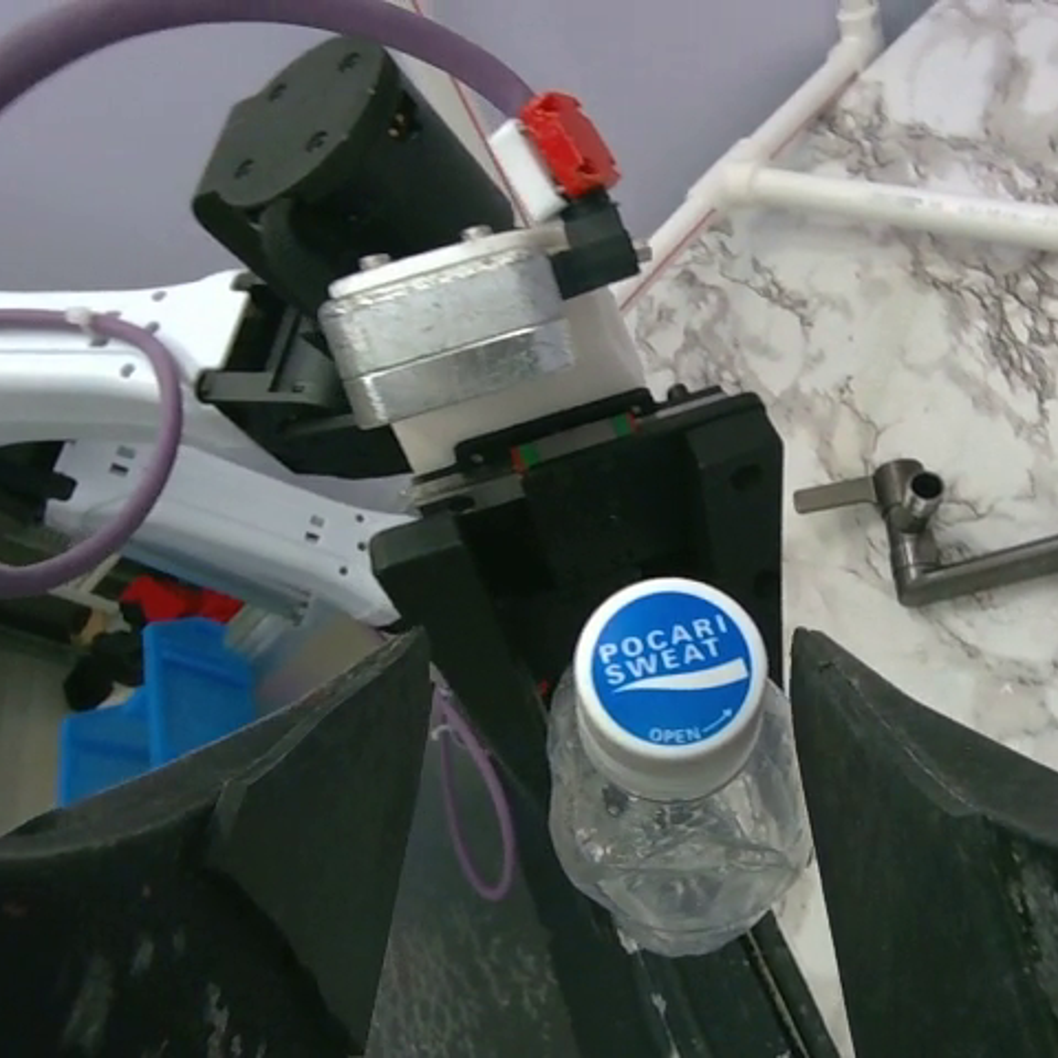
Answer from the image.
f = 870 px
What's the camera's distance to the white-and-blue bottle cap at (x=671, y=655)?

13.0 centimeters.

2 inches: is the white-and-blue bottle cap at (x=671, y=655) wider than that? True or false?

False.

